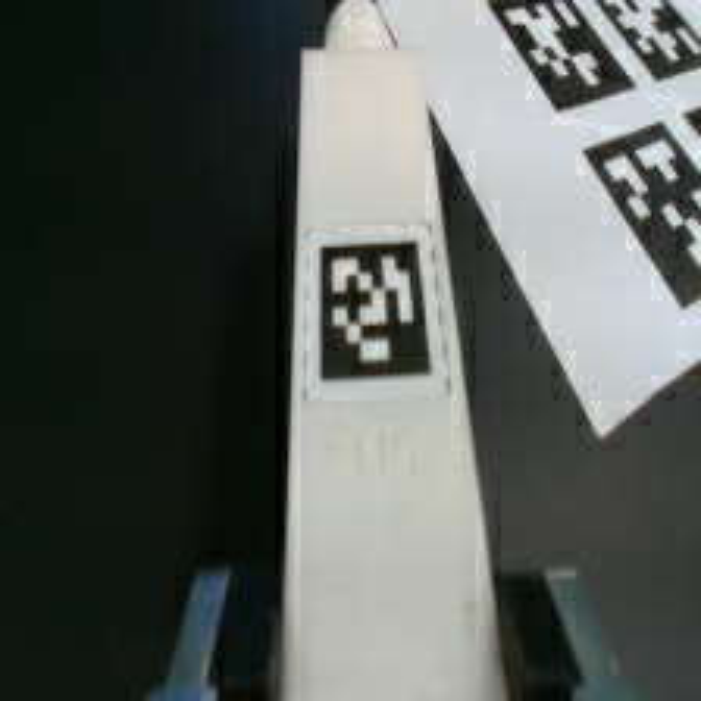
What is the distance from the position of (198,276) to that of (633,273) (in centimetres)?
13.9

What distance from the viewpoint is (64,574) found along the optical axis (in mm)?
101

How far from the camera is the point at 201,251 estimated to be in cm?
14.1

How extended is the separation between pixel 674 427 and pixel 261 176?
0.13 meters

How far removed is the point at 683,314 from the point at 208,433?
0.490 feet

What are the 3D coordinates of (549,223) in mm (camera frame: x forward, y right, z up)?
(168, 66, 23)

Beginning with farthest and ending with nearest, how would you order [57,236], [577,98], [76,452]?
[577,98] → [57,236] → [76,452]

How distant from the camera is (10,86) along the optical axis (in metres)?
0.15

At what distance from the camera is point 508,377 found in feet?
0.46

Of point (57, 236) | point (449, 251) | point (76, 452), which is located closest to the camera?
point (76, 452)

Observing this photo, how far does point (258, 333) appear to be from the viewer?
0.434 feet

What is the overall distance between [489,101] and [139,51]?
12.9cm

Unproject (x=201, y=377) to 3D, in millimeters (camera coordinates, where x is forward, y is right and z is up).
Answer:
(124, -39, -5)

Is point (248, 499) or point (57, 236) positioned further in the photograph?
point (57, 236)

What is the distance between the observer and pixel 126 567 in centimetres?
10.3

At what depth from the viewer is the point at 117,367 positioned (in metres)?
0.12

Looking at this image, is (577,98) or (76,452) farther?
(577,98)

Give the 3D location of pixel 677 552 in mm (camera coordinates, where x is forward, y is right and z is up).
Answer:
(125, 81, -29)

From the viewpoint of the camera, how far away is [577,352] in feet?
0.48

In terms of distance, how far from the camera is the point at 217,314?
0.435 feet

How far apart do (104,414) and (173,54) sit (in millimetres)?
88

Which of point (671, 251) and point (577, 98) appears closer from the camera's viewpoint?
point (671, 251)

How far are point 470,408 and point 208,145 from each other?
0.09 metres
